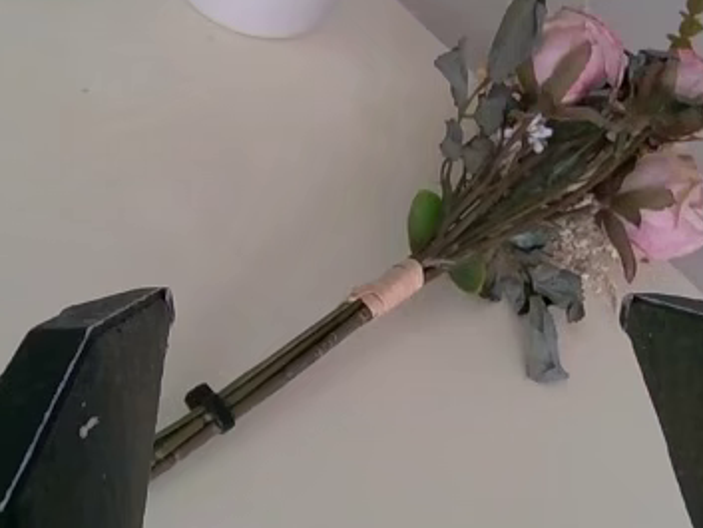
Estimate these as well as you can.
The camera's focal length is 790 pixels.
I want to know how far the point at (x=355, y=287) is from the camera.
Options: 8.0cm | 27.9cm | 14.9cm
27.9cm
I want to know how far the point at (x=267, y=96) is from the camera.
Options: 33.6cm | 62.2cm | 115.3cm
33.6cm
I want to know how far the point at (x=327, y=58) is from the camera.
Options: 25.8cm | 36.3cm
36.3cm
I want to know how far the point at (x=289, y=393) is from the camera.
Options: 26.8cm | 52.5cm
26.8cm
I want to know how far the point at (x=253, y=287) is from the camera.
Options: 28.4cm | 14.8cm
28.4cm
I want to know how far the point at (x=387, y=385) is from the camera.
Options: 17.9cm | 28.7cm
28.7cm
